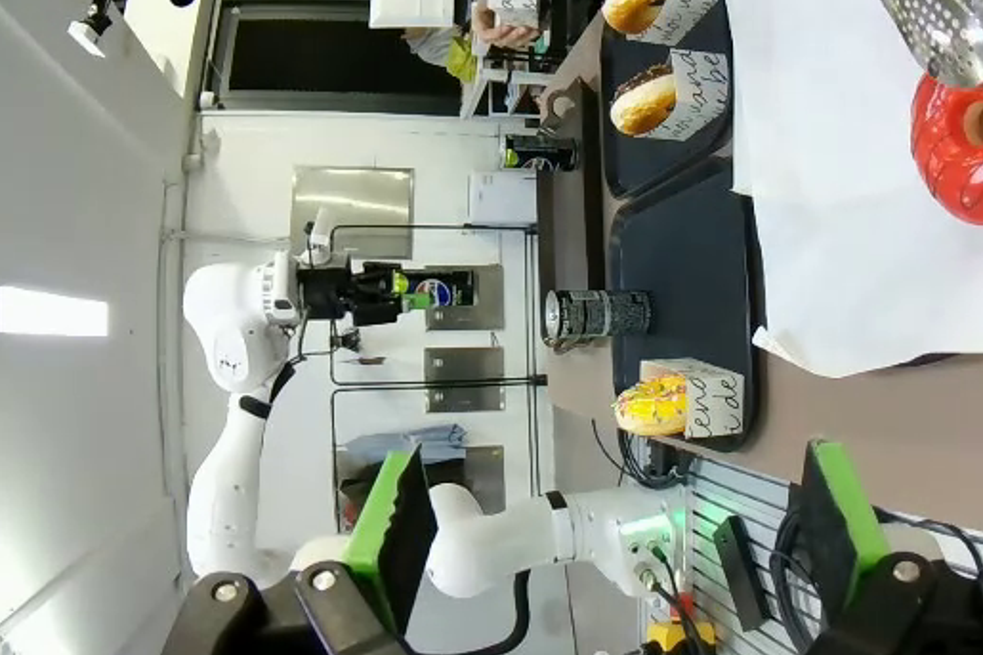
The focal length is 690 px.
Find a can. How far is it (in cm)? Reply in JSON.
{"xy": [531, 153], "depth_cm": 101.6}
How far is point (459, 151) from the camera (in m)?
3.691
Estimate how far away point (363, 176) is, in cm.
356.2
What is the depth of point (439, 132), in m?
3.675
